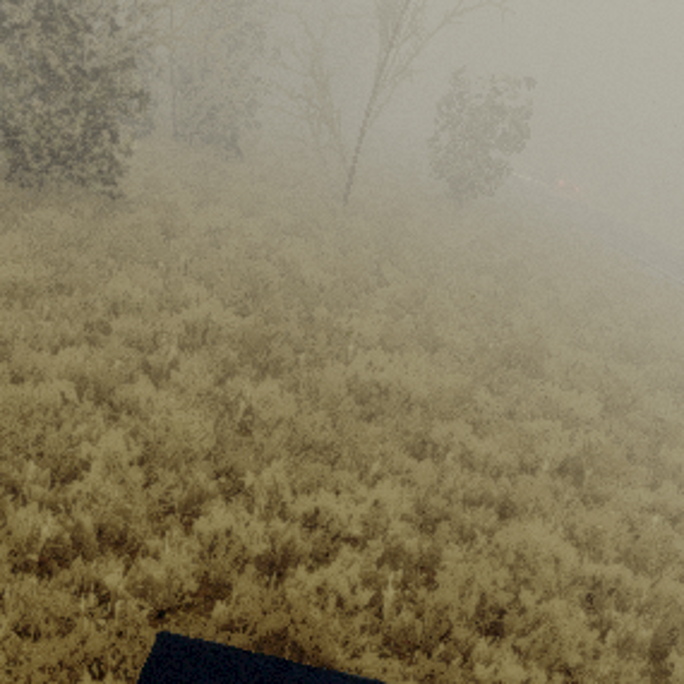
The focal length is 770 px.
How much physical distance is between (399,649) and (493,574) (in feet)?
3.04

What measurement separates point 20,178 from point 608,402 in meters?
10.1

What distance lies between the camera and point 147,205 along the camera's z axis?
47.9 ft

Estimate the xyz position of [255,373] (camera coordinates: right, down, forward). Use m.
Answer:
(-1.00, 0.42, 9.18)

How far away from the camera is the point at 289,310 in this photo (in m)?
10.7

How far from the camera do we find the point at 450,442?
8.60 meters

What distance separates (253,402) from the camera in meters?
7.75

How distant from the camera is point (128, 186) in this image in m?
15.4

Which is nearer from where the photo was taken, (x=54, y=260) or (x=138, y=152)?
(x=54, y=260)

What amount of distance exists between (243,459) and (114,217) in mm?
9387

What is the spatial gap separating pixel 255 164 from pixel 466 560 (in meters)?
19.8

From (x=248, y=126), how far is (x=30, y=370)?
75.5ft

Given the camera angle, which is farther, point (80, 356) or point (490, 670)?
point (80, 356)

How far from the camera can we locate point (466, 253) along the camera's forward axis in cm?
1976

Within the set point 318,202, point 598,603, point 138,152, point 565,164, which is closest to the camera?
point 598,603

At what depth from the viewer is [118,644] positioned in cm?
433

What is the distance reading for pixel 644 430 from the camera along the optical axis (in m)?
11.2

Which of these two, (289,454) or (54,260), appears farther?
(54,260)

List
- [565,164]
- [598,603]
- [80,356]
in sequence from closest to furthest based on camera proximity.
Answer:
[598,603] < [80,356] < [565,164]

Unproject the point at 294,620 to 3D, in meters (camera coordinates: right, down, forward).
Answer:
(-0.29, 1.75, 4.61)

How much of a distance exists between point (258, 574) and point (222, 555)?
31cm

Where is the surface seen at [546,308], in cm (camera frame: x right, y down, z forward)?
(463, -66, 1733)
